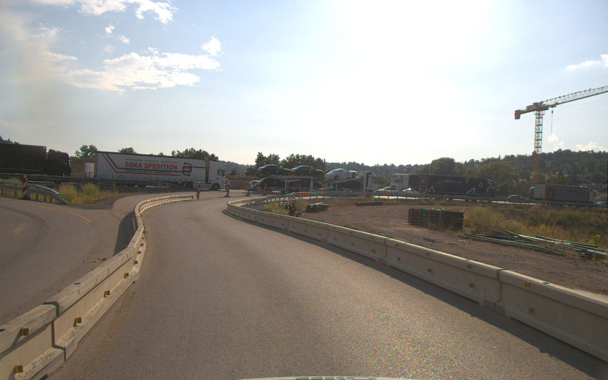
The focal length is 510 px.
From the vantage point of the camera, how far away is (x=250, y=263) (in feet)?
33.5

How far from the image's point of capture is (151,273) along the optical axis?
8965 mm

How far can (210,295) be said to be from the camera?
7.19 meters

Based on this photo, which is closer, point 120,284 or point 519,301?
point 519,301

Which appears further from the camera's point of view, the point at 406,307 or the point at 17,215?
the point at 17,215

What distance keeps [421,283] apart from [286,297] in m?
2.38

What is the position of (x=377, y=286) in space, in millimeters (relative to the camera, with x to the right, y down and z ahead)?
(1053, 1459, 7838)

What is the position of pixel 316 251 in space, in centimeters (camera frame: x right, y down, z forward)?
(19, 147, 1225)

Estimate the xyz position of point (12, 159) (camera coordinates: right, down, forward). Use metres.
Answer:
(-33.52, -2.97, 57.83)

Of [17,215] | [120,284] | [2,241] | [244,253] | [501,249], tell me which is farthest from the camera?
[17,215]

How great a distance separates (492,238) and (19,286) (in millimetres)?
19702

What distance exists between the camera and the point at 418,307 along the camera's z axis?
21.1 ft

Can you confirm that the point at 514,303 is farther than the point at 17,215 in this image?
No

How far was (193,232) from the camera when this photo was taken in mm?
16657

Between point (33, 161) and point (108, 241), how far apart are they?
52.2 metres

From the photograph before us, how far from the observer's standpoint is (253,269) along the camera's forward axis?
31.5ft

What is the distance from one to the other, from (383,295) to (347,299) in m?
0.65

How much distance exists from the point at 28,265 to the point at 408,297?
7305 millimetres

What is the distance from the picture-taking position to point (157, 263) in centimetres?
1021

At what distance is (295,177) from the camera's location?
2958 inches

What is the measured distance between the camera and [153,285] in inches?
315

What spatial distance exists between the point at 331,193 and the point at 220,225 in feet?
197

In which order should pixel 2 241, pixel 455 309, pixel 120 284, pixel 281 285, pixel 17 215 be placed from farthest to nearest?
pixel 17 215
pixel 2 241
pixel 281 285
pixel 120 284
pixel 455 309
